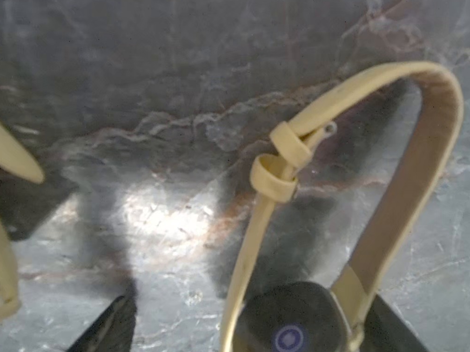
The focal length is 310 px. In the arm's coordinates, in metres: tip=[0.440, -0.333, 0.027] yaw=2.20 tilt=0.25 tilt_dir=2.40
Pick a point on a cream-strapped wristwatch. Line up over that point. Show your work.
Cream-strapped wristwatch: pixel (288, 343)
Where the gripper would land: (244, 314)
Error right in the image: about 0.009 m
Error up in the image: about -0.001 m
Image right, in the arm's axes = (cos(yaw), sin(yaw)) = (cos(2.20), sin(2.20)) = (-0.589, 0.808)
Image up, in the arm's axes = (-sin(yaw), cos(yaw)) = (-0.808, -0.589)
Move = error right * image right + error up * image up = 0.009 * (-0.589, 0.808) + (-0.001) * (-0.808, -0.589) = (-0.004, 0.008) m
Goal = tip + move = (0.440, -0.333) + (-0.004, 0.008) = (0.436, -0.325) m
Distance to move = sqrt((-0.004)^2 + 0.008^2) = 0.009 m
Lined up already (within 0.02 m)? 0.009 < 0.02, so yes
